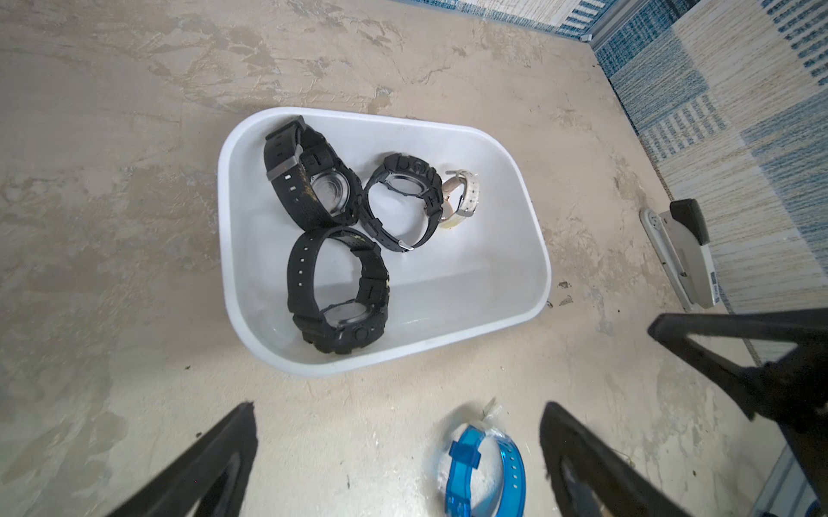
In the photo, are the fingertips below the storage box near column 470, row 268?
yes
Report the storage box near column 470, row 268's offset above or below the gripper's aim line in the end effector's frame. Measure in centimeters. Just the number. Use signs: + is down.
+5.8
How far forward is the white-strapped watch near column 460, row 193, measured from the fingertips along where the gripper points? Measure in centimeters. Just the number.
19.2
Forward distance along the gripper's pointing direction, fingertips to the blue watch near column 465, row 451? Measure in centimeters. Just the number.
6.5
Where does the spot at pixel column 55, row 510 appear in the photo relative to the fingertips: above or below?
below
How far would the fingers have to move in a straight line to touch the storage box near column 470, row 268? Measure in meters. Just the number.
0.209
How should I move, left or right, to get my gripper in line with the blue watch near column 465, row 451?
right
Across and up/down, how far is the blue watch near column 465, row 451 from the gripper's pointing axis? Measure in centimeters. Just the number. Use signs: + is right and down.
+4.8, +13.2
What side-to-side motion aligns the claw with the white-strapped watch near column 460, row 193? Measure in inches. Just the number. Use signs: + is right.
+2.2
